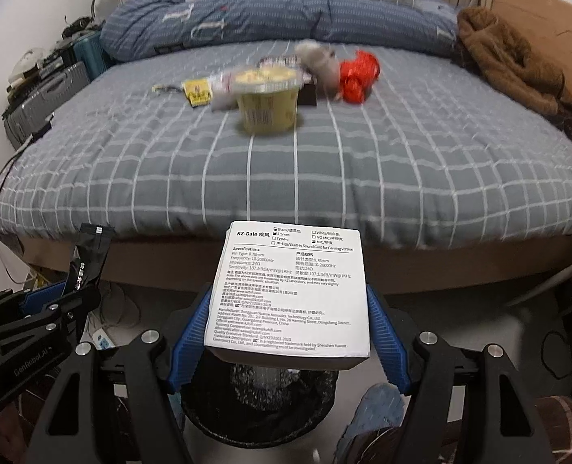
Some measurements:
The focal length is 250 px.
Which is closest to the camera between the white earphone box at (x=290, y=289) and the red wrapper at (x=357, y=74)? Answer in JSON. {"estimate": "white earphone box"}
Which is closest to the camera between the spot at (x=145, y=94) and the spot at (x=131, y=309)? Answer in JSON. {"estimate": "spot at (x=145, y=94)"}
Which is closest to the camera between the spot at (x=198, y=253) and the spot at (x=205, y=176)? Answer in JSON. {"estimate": "spot at (x=205, y=176)"}
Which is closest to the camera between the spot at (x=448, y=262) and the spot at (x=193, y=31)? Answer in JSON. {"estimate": "spot at (x=448, y=262)"}
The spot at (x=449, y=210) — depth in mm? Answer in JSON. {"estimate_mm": 243}
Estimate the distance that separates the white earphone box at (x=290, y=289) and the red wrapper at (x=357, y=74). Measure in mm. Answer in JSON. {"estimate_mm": 361}
